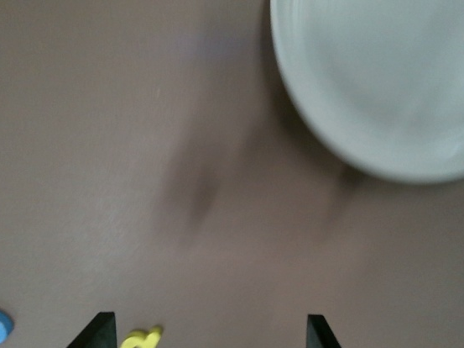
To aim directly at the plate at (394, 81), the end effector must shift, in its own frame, up.
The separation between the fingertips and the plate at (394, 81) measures 180 millimeters.
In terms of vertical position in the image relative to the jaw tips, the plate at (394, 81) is further up.
